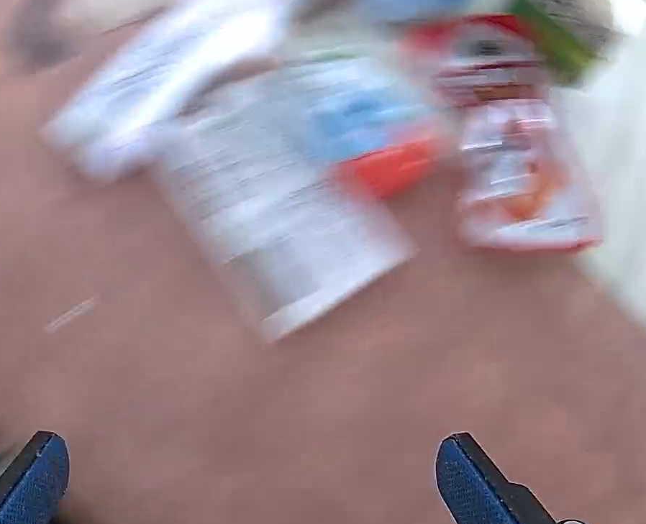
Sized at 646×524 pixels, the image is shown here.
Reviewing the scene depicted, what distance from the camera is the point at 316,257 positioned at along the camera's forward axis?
236 millimetres

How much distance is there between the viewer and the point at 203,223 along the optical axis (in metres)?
0.239

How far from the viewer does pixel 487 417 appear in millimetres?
222

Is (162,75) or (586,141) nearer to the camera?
(162,75)

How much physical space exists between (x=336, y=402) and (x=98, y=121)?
221 mm

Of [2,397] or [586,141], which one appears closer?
[2,397]

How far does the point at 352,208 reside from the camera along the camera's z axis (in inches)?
9.60

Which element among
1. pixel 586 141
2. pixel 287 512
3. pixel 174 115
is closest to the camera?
pixel 287 512

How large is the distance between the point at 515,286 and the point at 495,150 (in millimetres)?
83

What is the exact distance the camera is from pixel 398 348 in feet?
0.750

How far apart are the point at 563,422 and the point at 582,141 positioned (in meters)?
0.218

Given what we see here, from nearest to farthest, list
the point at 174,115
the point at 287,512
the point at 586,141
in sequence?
the point at 287,512 → the point at 174,115 → the point at 586,141

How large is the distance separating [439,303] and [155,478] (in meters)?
0.181

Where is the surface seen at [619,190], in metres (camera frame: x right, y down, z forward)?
(0.246, -0.064, 0.303)

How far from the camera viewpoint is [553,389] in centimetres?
22.8

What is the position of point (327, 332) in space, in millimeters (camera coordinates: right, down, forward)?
(3, 36, 229)

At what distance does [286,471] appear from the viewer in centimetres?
21.0

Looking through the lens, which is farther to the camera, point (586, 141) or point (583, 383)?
point (586, 141)

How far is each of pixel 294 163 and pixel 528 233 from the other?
0.141m

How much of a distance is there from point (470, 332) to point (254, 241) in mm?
127

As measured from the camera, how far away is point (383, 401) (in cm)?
22.2

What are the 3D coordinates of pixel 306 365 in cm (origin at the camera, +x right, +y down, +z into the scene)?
(-0.8, 5.3, 22.4)

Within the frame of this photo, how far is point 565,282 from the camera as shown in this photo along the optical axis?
243 mm
